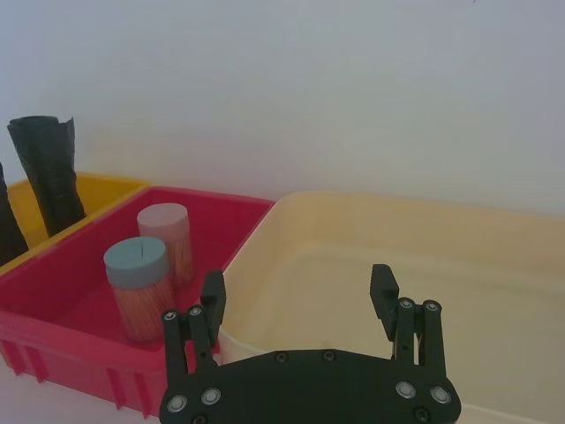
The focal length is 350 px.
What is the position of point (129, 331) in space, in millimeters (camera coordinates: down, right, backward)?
(105, -135, -301)

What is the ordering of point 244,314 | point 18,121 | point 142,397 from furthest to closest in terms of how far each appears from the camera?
point 18,121 > point 244,314 > point 142,397

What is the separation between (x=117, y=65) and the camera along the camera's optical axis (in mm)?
440

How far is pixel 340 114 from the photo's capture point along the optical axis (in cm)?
38.5

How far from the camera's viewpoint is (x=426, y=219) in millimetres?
384

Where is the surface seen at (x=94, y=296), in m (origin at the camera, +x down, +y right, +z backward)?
(0.088, -0.196, -0.357)

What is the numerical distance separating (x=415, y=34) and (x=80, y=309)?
0.419 meters

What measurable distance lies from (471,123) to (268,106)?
21.8 centimetres

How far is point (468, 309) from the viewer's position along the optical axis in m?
0.337

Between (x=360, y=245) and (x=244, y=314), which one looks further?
(x=360, y=245)

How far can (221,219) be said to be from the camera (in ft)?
1.393

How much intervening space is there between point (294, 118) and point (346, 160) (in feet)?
0.255

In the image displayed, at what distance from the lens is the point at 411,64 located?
1.105 feet

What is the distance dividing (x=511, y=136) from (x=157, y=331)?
38.1 cm

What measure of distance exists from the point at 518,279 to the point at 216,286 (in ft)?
1.152

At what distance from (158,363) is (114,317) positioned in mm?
149

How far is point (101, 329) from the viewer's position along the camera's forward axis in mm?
321

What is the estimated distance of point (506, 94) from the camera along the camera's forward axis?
12.63 inches

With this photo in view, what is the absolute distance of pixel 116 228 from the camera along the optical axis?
1.265ft

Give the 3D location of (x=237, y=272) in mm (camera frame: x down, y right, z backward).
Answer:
(51, -40, -293)

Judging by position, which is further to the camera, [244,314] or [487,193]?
[487,193]

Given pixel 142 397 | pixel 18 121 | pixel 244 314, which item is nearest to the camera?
pixel 142 397

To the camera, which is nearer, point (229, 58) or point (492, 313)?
point (492, 313)
